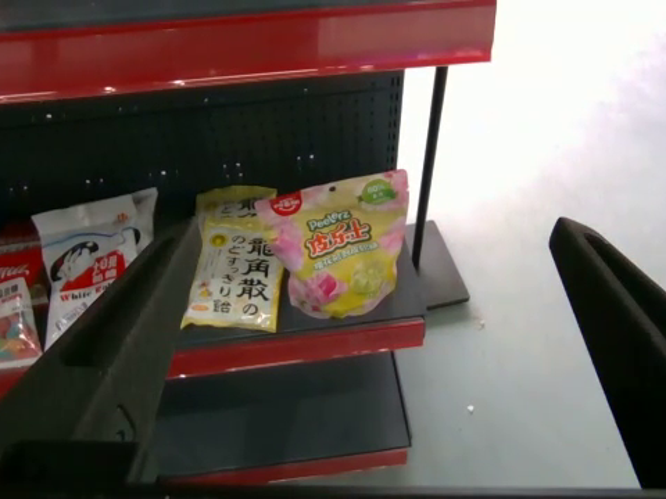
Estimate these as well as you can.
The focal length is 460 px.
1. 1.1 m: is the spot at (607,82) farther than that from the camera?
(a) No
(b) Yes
(b)
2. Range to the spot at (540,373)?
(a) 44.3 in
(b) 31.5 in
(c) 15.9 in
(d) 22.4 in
(a)
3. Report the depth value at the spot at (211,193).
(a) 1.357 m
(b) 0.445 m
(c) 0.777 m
(c)
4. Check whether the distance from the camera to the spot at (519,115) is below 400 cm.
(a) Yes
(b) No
(a)
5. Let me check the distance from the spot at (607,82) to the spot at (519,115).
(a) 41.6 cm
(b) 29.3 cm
(a)
